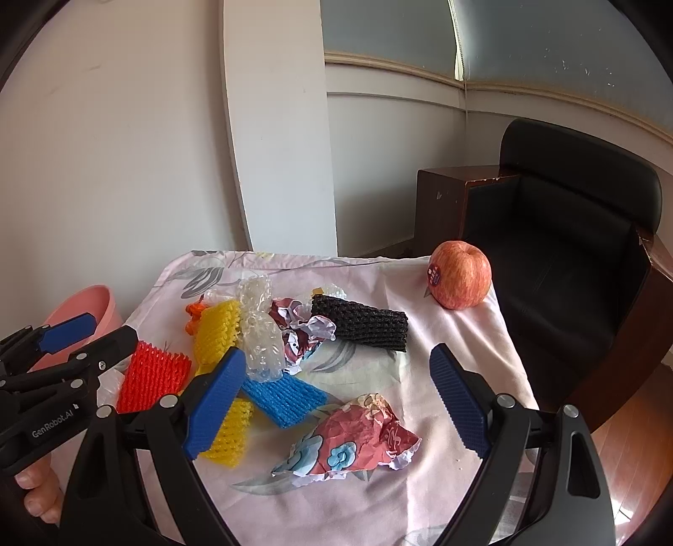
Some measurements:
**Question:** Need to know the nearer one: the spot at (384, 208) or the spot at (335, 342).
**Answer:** spot at (335, 342)

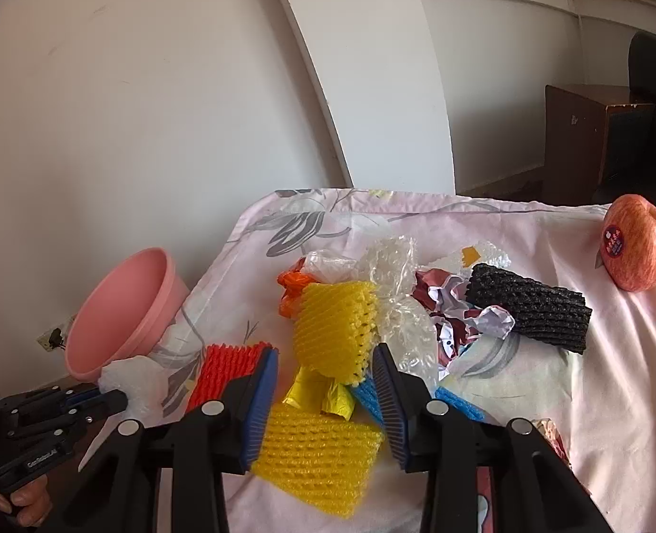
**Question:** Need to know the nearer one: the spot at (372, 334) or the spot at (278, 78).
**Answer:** spot at (372, 334)

